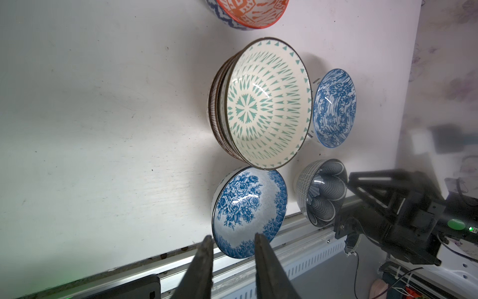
- The fine-lined ceramic bowl at [336, 100] right of the gripper?
- Yes.
- The blue floral bowl at [249, 202] right of the gripper?
- Yes.
- What's the approach-axis offset to the fine-lined ceramic bowl at [336, 100] from the fingertips? [inches]
- The fingertips would come level with the fine-lined ceramic bowl at [336, 100] after a forward move of 10.0 inches.
- Is the blue floral bowl at [249, 202] beyond where the jaws end up after a 4 inches advance along their pointing direction?
- Yes.
